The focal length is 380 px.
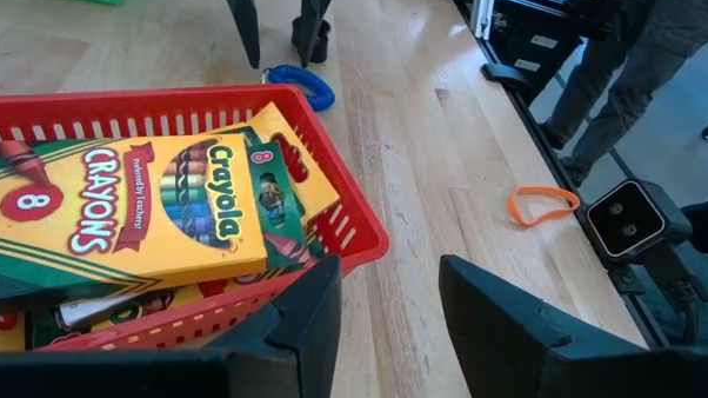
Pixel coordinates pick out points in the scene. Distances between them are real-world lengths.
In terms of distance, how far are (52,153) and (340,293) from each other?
0.449ft

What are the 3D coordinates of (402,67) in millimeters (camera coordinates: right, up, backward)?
(48, 130, -376)

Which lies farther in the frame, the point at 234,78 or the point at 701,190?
the point at 701,190

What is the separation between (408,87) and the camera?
35.4cm

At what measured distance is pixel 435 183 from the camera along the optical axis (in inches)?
10.99

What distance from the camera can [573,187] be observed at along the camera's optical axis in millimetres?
325

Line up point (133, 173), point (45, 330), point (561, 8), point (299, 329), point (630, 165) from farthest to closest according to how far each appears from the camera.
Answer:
point (630, 165) > point (561, 8) > point (133, 173) > point (45, 330) > point (299, 329)

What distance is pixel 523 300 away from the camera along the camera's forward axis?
0.075 meters

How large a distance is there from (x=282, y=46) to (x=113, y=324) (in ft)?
0.891

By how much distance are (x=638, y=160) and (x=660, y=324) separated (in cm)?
245.0

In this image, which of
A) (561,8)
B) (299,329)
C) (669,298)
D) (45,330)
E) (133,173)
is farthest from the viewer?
(561,8)

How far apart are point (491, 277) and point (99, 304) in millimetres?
130

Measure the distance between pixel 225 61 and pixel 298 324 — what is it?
28.3 centimetres

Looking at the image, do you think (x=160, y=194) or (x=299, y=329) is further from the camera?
(x=160, y=194)

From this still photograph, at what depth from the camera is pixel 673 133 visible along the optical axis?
2.589m

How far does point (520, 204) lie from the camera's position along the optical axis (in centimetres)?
29.2

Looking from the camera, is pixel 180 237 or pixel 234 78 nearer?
pixel 180 237

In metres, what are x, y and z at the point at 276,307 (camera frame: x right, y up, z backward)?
(-0.015, -0.021, -0.072)

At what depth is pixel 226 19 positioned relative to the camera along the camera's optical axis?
0.341 meters

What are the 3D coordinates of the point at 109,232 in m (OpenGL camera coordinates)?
(-0.088, -0.012, -0.137)

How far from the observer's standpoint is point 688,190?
7.000 feet

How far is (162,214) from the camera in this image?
0.146 m

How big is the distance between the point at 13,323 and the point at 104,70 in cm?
18.6
